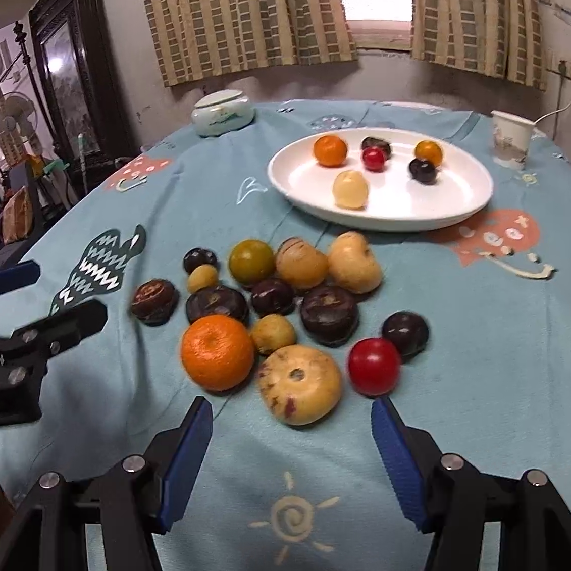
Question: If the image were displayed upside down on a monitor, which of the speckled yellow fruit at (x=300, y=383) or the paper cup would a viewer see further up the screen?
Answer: The speckled yellow fruit.

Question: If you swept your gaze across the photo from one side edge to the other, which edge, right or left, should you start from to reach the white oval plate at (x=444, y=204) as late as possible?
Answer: Left.

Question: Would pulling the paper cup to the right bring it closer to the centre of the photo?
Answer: No.

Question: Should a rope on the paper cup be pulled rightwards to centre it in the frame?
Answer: No.

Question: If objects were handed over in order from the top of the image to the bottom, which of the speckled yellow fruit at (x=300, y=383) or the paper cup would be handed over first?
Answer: The paper cup.

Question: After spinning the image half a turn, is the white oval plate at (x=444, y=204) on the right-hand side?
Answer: No.

